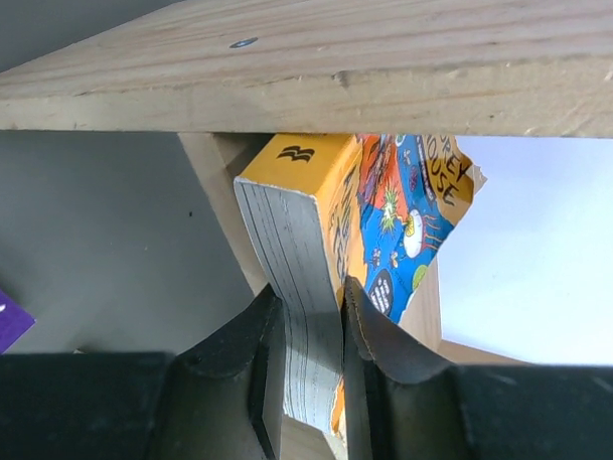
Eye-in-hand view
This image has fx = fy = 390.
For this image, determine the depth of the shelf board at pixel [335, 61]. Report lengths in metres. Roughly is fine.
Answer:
approx. 0.09 metres
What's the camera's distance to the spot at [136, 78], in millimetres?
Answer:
approx. 133 millimetres
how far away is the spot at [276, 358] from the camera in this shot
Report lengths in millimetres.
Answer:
approx. 101 millimetres
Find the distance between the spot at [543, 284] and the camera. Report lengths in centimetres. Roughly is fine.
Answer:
approx. 65 centimetres
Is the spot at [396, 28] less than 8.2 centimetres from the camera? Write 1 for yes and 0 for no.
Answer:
0
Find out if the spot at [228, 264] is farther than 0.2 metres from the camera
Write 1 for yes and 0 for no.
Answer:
1
